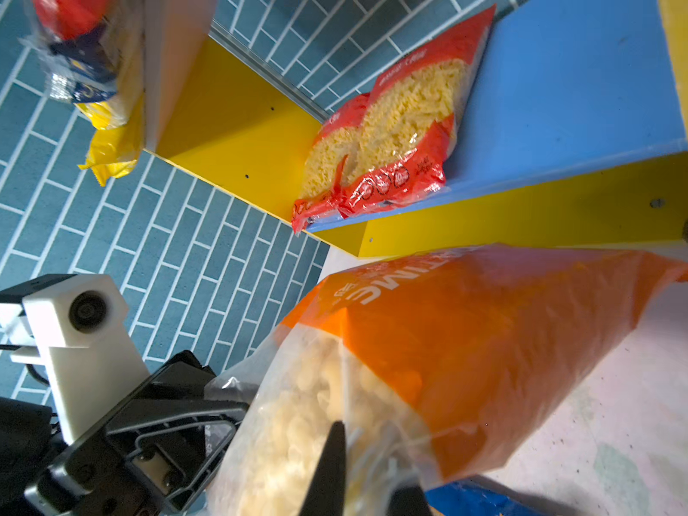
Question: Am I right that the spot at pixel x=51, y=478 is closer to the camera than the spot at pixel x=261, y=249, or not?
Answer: Yes.

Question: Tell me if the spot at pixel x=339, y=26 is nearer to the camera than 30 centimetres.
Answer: No.

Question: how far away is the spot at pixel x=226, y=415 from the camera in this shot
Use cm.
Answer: ~14.3 centimetres.

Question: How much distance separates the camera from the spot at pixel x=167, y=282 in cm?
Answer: ~65.1 centimetres.

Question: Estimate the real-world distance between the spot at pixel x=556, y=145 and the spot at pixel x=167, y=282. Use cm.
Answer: ~70.8 centimetres.

